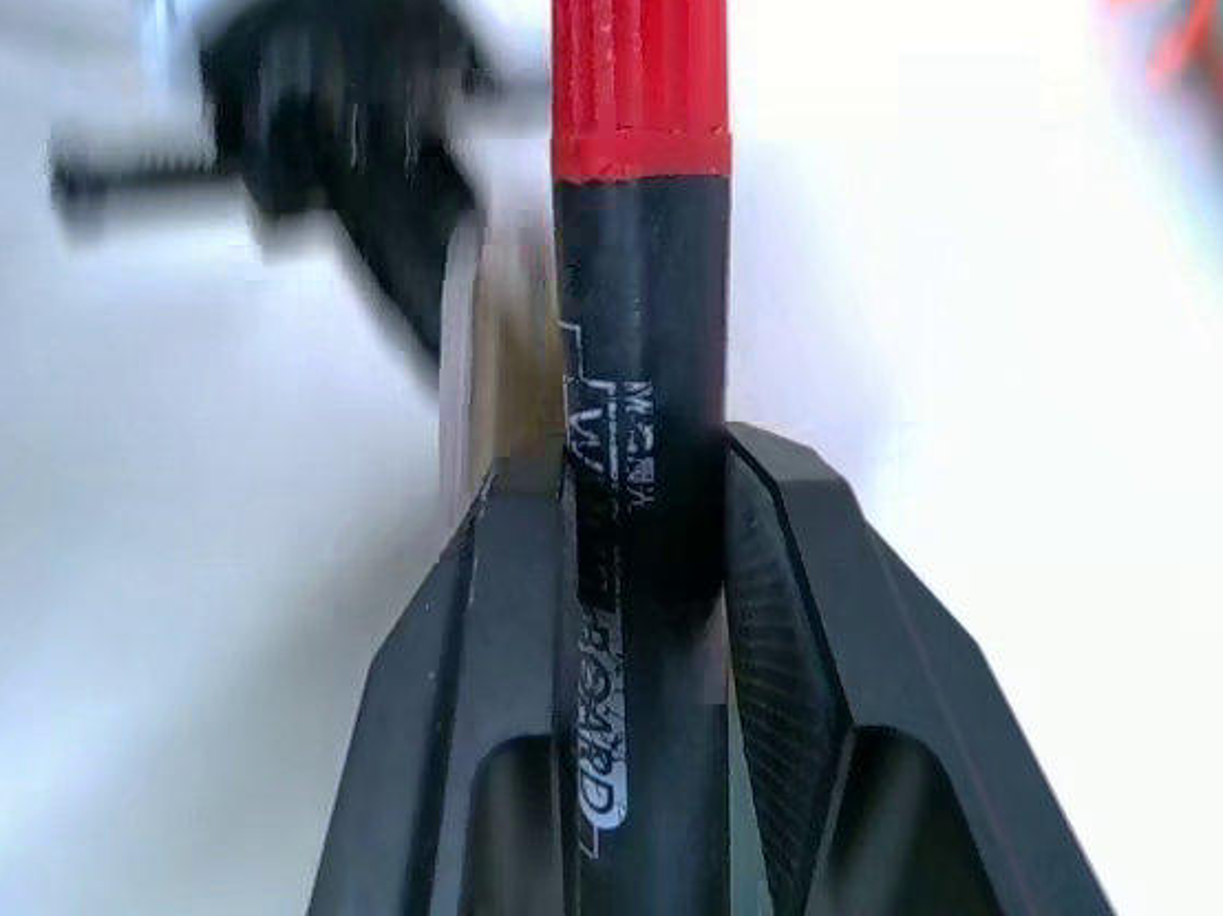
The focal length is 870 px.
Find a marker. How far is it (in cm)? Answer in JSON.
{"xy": [639, 12], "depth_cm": 8.2}
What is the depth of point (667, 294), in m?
0.09
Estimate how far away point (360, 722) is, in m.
0.06
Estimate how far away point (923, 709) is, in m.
0.06
